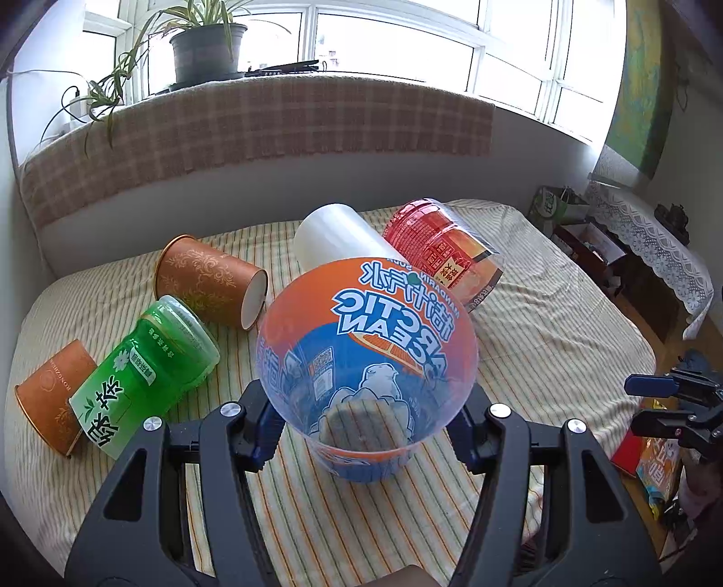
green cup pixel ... column 149, row 370
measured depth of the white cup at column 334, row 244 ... 21.3 centimeters.
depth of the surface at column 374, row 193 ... 48.8 centimeters.
